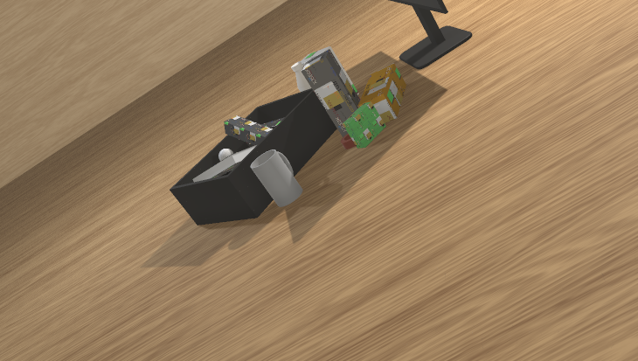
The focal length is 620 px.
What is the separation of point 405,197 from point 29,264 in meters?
1.74

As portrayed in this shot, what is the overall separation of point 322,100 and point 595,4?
2.087ft

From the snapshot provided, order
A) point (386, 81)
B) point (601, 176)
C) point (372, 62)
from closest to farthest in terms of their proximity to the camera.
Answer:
point (601, 176)
point (386, 81)
point (372, 62)

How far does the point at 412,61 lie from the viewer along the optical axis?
67.24 inches

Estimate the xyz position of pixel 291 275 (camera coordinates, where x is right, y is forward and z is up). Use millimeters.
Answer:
(-49, 1096, -169)

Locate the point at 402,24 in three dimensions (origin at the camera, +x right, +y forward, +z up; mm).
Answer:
(290, 2155, 540)

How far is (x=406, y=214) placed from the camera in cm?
104.9

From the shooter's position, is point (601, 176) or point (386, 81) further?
point (386, 81)

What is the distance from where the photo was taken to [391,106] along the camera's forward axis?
56.64 inches

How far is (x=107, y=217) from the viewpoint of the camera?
223.3cm

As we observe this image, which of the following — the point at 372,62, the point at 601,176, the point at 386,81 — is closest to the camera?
the point at 601,176

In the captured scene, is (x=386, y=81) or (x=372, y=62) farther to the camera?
(x=372, y=62)

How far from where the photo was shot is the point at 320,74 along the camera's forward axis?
1450 mm

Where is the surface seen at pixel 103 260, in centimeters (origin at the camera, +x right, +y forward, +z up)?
(-63.2, 181.5, -23.3)

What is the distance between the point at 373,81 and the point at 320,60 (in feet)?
0.57

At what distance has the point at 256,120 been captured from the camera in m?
1.76

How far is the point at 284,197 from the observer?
1371 millimetres

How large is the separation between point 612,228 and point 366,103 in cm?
75.5

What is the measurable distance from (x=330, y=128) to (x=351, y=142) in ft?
0.58

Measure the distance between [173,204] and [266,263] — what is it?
0.78 meters

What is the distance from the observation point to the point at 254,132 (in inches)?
61.84

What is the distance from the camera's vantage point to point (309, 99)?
5.148 feet
